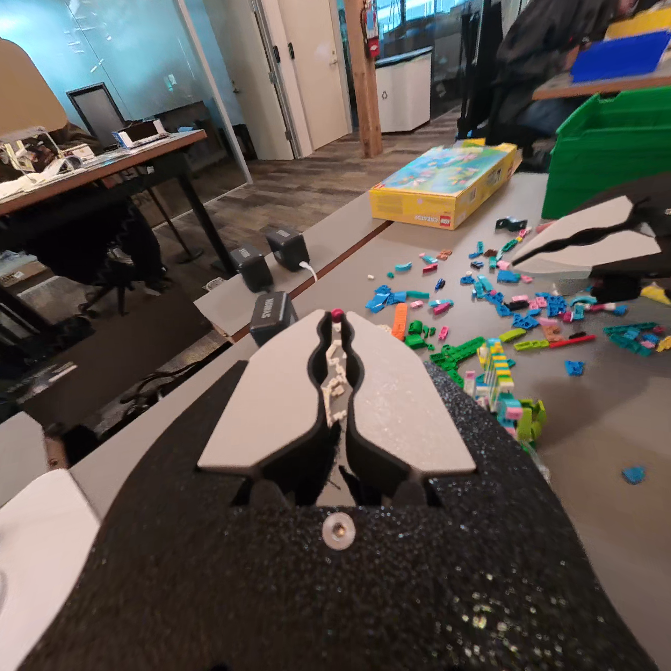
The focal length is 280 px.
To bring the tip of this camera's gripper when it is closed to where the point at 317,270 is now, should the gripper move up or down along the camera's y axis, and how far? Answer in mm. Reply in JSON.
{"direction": "up", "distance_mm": 111}

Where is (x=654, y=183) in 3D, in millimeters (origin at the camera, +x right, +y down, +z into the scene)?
(258, -123, 228)

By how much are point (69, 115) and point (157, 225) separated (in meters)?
1.074

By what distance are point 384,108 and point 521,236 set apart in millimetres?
4593

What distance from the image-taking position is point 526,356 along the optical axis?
0.306 metres

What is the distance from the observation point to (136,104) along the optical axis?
2.764 m

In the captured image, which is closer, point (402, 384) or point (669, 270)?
point (402, 384)

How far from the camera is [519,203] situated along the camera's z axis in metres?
0.541

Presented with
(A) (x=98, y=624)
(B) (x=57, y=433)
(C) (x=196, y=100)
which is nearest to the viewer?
(A) (x=98, y=624)

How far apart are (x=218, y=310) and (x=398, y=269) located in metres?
0.317

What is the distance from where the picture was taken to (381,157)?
3.372 metres

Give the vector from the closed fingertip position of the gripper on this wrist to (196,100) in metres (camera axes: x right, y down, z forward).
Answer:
(-1.530, -2.581, 2.964)

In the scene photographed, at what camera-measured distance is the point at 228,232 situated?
2742 mm

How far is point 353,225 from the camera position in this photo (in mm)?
622

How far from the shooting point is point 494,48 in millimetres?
1625

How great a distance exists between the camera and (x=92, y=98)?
1742 millimetres

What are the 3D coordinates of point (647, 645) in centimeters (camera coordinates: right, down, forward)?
(17.7, 17.6, 16.0)

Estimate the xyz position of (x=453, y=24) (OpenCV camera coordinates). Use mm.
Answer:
(1643, -4323, 3910)

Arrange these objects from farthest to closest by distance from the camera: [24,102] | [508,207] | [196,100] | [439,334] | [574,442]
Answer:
[196,100] → [24,102] → [508,207] → [439,334] → [574,442]

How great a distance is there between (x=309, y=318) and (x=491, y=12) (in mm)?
2650

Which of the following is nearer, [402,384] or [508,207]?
[402,384]

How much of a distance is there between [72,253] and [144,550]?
196.9 cm

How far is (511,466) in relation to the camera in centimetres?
6.4

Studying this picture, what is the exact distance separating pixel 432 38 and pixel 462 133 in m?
3.987

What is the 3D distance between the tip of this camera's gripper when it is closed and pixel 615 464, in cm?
25.9

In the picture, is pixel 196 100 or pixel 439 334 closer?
pixel 439 334

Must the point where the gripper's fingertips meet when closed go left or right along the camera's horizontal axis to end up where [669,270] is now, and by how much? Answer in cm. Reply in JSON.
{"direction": "right", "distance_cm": 24.2}
